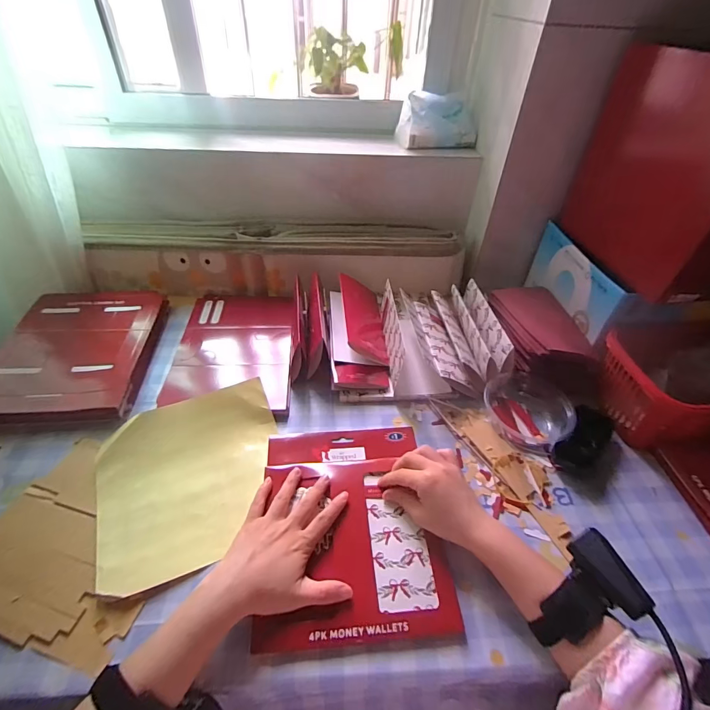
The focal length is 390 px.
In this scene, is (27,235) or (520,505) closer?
(520,505)

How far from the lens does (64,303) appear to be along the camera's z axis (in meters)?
0.665

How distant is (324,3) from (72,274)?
80.7 centimetres

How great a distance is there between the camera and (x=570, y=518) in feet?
1.502

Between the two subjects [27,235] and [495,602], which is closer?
[495,602]

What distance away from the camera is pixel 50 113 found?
56.5 centimetres

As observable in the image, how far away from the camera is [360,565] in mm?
398

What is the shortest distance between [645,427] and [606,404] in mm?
62

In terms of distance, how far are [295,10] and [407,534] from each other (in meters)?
1.094

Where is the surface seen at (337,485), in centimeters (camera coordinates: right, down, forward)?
(-2.1, 15.4, 46.1)

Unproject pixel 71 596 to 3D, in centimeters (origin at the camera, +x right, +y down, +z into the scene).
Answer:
(-26.9, 22.9, 37.2)

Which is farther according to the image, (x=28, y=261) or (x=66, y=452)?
(x=28, y=261)

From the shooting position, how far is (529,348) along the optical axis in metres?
0.553

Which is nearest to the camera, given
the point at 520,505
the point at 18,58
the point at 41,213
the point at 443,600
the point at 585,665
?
the point at 585,665

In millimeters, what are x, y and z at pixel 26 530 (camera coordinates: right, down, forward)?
(-348, 186, 415)

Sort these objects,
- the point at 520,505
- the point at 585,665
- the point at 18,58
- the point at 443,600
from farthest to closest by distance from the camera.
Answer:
the point at 18,58 > the point at 520,505 > the point at 443,600 > the point at 585,665

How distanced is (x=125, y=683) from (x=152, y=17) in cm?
102.5

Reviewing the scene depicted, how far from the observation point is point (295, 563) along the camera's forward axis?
37.8cm

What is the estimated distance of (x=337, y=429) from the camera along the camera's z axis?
21.15 inches

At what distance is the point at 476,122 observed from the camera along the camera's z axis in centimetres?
71.6

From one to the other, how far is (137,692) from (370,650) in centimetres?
18.7

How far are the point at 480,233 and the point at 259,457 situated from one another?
1.783 feet

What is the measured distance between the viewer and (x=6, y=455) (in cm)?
48.4
